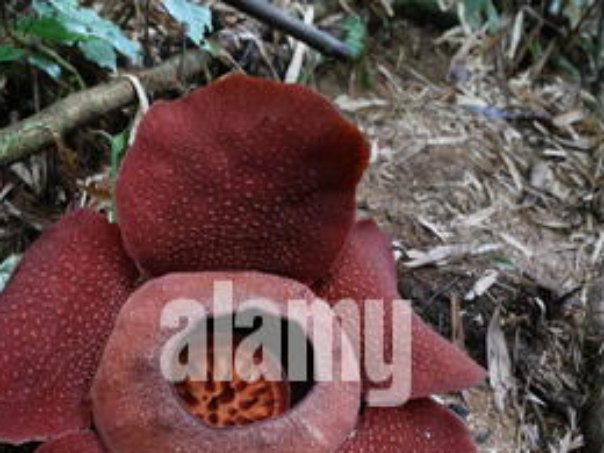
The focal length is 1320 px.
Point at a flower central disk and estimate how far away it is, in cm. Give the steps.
Location: (226, 386)
Edges: (98, 370), (358, 403)
Apparent size = sqrt((358 - 98)**2 + (403 - 370)**2) = 262 px
Real size ~ 25.8 cm
Distance = focal length * real size / apparent size = 1320 * 25.8 / 262 = 130.0 cm
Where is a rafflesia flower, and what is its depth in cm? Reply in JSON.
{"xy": [214, 433], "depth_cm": 125.1}
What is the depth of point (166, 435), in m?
1.251
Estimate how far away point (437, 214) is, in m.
1.766
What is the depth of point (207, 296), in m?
1.341
